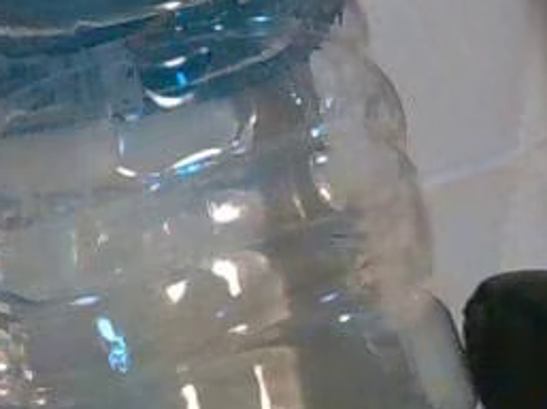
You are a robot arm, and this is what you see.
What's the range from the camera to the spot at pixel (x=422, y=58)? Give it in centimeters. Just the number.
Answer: 16.8
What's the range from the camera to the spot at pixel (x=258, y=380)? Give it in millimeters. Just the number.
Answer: 102
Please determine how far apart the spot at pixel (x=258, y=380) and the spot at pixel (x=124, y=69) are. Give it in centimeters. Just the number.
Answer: 3.9
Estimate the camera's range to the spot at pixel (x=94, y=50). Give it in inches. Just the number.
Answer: 3.8
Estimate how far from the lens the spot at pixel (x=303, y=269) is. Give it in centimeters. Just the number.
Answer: 10.7
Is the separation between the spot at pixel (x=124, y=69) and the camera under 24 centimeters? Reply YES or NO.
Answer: YES
